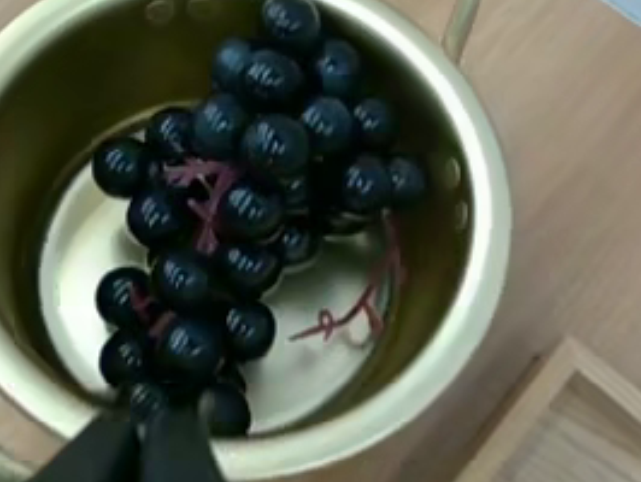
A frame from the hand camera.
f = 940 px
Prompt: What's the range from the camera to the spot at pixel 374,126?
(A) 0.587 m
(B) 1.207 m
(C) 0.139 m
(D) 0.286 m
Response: (D) 0.286 m

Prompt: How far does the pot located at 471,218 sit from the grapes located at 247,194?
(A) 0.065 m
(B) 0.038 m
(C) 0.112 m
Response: (A) 0.065 m

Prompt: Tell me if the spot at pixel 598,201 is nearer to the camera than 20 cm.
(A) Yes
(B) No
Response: (B) No

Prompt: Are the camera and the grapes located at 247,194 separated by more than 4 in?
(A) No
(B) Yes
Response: (B) Yes

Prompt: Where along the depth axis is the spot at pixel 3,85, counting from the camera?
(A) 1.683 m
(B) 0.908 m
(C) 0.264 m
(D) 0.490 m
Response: (C) 0.264 m

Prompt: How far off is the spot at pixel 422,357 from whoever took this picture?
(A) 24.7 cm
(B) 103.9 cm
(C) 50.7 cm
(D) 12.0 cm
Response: (A) 24.7 cm

